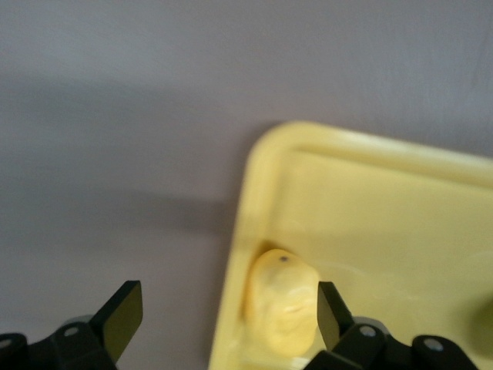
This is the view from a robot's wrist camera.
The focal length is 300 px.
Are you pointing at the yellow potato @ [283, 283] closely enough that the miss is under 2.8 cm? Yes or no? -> no
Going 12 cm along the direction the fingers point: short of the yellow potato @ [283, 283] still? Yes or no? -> no
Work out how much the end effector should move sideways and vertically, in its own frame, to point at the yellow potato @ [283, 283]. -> 3.8 cm right, 2.0 cm down
